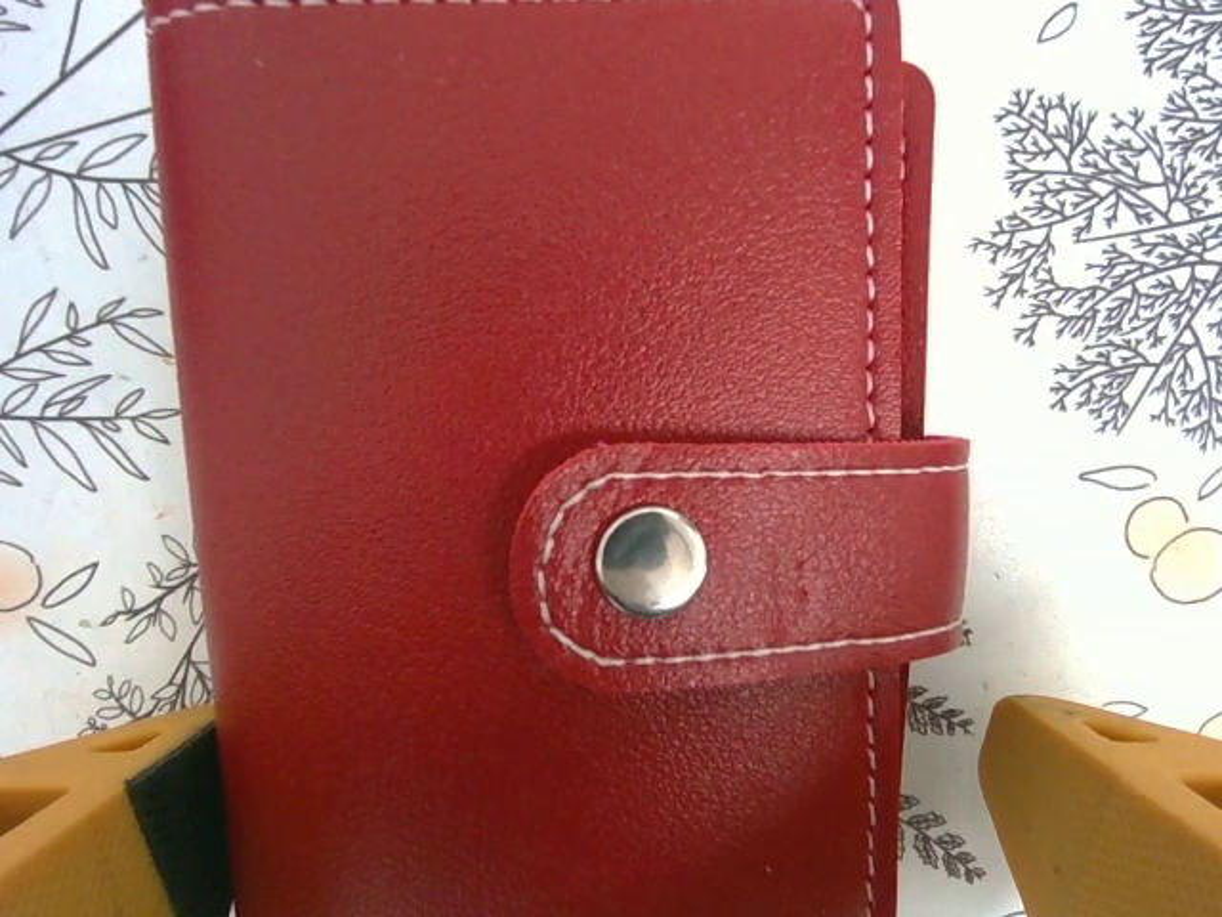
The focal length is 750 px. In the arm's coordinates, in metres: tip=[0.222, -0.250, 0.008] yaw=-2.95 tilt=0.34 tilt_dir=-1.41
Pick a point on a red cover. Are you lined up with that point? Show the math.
Red cover: at (527, 272)
Spot straight below the gripper: (618, 738)
Offset right in the image ≈ -0.007 m
Offset up in the image ≈ 0.053 m
Image right, in the arm's axes = (cos(yaw), sin(yaw)) = (cos(-2.95), sin(-2.95)) = (-0.982, -0.190)
Image up, in the arm's axes = (-sin(yaw), cos(yaw)) = (0.190, -0.982)
Move = offset right * image right + offset up * image up = -0.007 * (-0.982, -0.190) + 0.053 * (0.190, -0.982) = (0.017, -0.051) m
New position = tip + move = (0.222, -0.250) + (0.017, -0.051) = (0.239, -0.301) m
Distance to move = sqrt(0.017^2 + (-0.051)^2) = 0.054 m
Lined up (within 0.02 m)? 0.054 >= 0.02, so no
